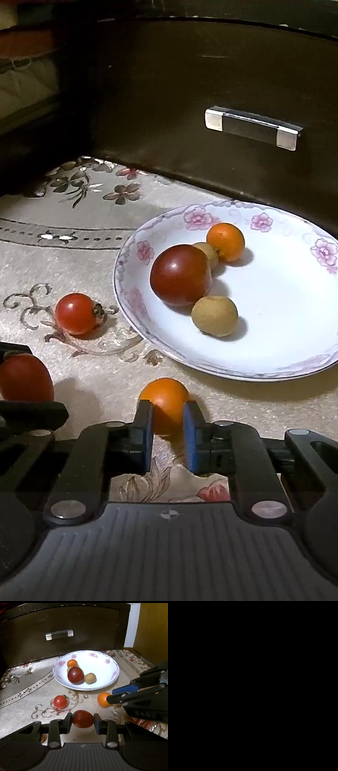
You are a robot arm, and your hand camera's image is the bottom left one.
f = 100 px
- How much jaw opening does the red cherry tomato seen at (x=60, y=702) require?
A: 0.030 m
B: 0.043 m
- A
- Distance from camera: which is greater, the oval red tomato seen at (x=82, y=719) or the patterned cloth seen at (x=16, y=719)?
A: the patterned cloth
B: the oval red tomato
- A
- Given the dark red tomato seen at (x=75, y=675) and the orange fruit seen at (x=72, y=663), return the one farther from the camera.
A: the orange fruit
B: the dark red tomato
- A
